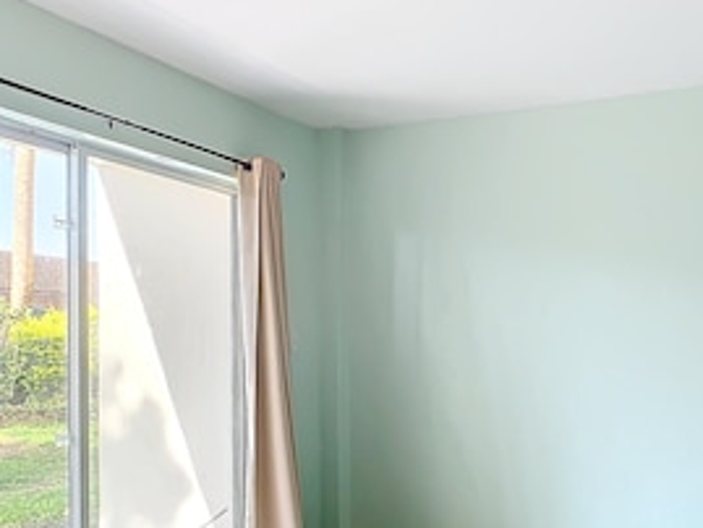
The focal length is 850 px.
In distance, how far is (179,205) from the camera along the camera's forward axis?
4256mm

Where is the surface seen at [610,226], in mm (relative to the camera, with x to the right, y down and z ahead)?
(1321, -174, 4567)

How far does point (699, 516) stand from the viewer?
424 centimetres

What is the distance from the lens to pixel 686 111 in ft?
14.7

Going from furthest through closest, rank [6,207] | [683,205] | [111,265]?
[683,205] > [111,265] > [6,207]

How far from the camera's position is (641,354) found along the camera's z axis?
14.5ft

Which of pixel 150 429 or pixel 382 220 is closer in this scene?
pixel 150 429

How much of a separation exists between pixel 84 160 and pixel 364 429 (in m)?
2.39

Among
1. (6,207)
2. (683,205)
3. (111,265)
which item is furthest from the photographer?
(683,205)

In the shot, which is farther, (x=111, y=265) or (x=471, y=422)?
(x=471, y=422)

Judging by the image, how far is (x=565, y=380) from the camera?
15.0ft

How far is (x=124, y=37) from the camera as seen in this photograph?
3624mm

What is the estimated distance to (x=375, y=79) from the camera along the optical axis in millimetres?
4265

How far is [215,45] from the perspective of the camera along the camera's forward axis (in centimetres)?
375

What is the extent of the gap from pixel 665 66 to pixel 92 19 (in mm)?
2559

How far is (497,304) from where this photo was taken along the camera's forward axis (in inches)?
187

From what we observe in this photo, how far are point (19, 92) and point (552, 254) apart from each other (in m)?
2.81

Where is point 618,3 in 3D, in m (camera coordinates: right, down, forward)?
(0.98, -0.95, 3.41)

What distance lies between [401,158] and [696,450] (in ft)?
7.35

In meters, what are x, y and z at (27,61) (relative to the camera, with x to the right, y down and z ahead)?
(-1.21, -0.74, 3.20)

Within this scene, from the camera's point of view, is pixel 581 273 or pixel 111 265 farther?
pixel 581 273

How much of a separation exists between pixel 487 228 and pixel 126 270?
2.03 metres

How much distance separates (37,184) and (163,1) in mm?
838
